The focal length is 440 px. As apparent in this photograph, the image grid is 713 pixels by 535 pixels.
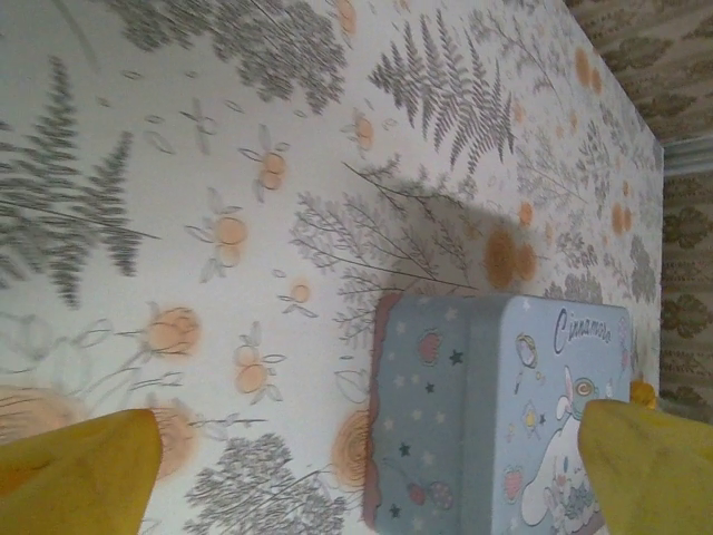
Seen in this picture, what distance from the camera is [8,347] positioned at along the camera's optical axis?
0.126 m

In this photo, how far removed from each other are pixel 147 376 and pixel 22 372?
0.118ft

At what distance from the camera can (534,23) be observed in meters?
0.370

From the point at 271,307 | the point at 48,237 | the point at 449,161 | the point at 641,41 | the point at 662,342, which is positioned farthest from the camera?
the point at 662,342

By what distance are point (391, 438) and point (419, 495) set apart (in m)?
0.028

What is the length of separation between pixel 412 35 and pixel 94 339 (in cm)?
23.2

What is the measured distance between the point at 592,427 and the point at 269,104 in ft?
0.554

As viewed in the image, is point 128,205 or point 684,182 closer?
point 128,205

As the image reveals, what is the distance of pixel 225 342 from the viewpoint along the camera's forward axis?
0.173 metres

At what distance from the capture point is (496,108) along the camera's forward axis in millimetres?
323

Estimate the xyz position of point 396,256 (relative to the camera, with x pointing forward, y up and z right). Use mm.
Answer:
(243, 6, 20)

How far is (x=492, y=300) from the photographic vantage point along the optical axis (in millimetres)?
185

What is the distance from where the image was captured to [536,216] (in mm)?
364

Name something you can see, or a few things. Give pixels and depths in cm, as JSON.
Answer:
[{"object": "tin", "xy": [501, 412], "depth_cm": 17.4}]

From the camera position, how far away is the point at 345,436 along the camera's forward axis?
0.706 ft

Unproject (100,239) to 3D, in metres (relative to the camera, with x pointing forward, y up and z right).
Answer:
(0.143, 0.010, -0.086)

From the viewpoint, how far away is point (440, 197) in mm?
272

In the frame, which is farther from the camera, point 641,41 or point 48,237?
point 641,41
